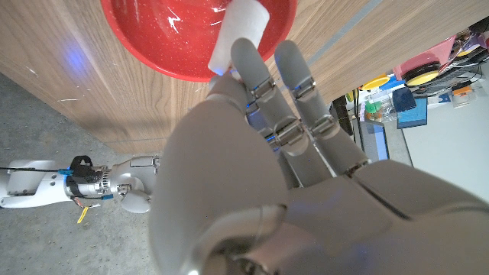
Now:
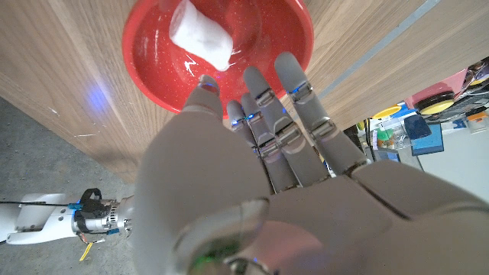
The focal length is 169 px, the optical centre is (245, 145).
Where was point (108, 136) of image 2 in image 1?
[93, 101]
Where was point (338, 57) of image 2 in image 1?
[327, 19]
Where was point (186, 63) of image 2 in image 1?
[170, 19]
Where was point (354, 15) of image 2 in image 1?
out of view
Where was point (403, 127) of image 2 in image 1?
[391, 100]
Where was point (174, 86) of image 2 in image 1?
[158, 44]
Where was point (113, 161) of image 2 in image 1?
[102, 129]
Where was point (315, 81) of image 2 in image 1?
[304, 45]
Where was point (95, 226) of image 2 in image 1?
[89, 191]
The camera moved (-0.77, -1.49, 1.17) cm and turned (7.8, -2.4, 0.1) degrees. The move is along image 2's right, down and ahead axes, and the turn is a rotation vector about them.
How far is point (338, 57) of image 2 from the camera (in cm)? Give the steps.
Same point in image 1: (327, 19)
Lens distortion: small, but non-square pixels can throw off triangulation
Depth by eye ~ 24.6 cm
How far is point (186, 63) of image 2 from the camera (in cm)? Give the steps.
Same point in image 1: (170, 19)
Lens distortion: small, but non-square pixels can throw off triangulation
Depth by eye ~ 20.5 cm
